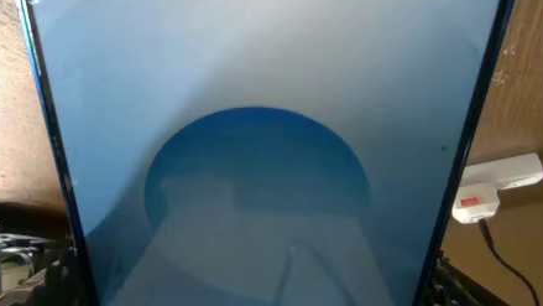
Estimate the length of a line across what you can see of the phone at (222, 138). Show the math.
Actual size: about 7.5 cm
Edge pixels: (49, 136), (470, 143)
Size in pixels = sqrt((470 - 49)^2 + (143 - 136)^2) = 421 px
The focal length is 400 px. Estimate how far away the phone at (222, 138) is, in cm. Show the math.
Depth = focal length * actual size / size in pixels = 400 * 7.5 / 421 = 7.1 cm
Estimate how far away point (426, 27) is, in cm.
6.3
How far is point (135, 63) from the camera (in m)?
0.07
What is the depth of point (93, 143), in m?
0.07
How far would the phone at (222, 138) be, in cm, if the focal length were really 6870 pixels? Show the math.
Depth = focal length * actual size / size in pixels = 6870 * 7.5 / 421 = 122.4 cm
